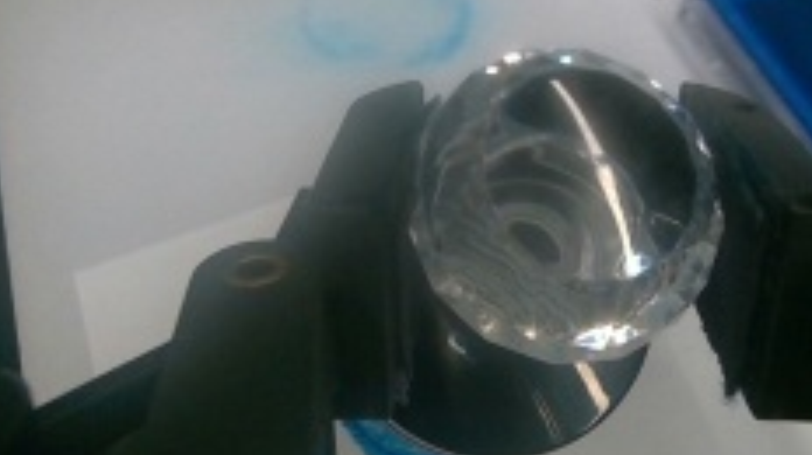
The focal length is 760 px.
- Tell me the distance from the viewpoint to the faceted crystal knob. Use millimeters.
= 83
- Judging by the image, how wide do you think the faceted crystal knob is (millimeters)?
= 34
